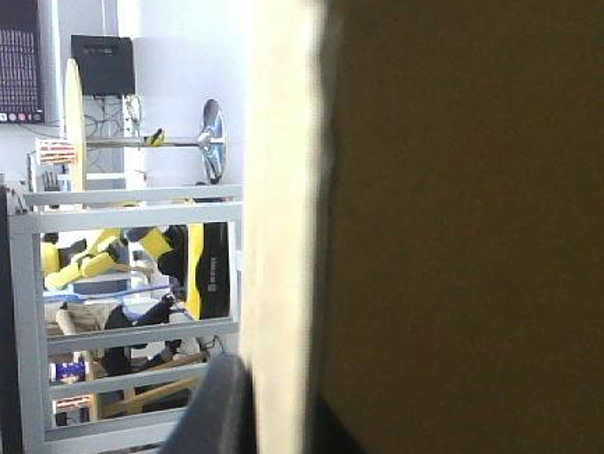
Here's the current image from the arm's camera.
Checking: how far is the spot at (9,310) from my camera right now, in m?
1.57 m
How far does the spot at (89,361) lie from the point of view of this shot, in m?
3.81 m
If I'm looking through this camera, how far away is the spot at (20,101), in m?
5.41 m
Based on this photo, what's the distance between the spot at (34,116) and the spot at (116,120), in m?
0.68 m
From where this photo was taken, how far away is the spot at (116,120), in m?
5.44 m
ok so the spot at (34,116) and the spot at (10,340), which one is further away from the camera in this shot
the spot at (34,116)
